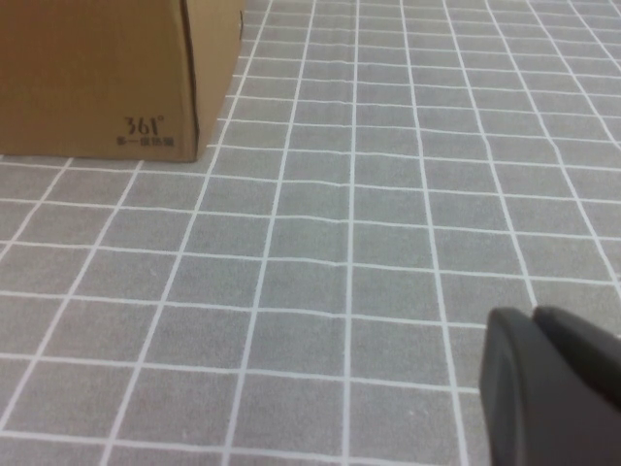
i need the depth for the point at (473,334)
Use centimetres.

29.4 cm

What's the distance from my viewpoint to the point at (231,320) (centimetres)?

29.5 cm

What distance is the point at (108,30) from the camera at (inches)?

13.5 in

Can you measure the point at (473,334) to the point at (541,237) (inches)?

3.8 in

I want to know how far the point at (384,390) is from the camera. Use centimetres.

26.6 cm

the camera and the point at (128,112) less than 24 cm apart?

nope

